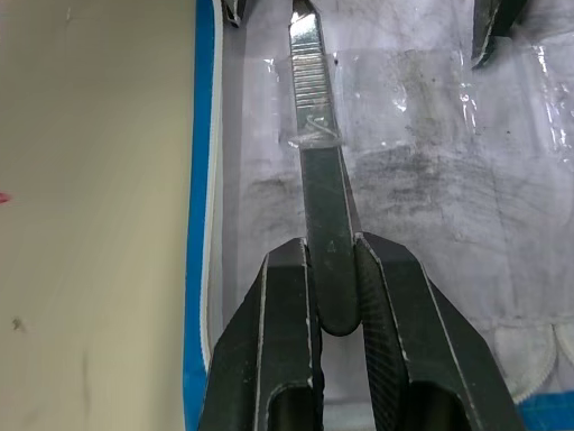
How far from the camera would you say the spot at pixel (x=432, y=111) is?
The depth is 11.7 cm.

What's the distance to the slim silver instrument at (x=313, y=125) from the camera position?
Roughly 11.6 cm.

Can you estimate how far the spot at pixel (x=544, y=281) is from the slim silver instrument at (x=313, y=125)?
Roughly 6.9 cm.

How far away does the spot at pixel (x=229, y=264) sit from the point where this was shot?
That's 10.5 cm.

Check: the spot at pixel (x=22, y=330) nearer than 8 cm to camera? Answer yes or no.
No.

Where along the depth axis is the spot at pixel (x=517, y=147), counting from the camera?
11.5 cm from the camera.

how far between the spot at pixel (x=22, y=330) and the spot at pixel (x=432, y=111)
The distance is about 11.8 cm.

Please determine how far apart the spot at pixel (x=233, y=303) and the spot at pixel (x=332, y=305) are.
Close to 2.3 cm.

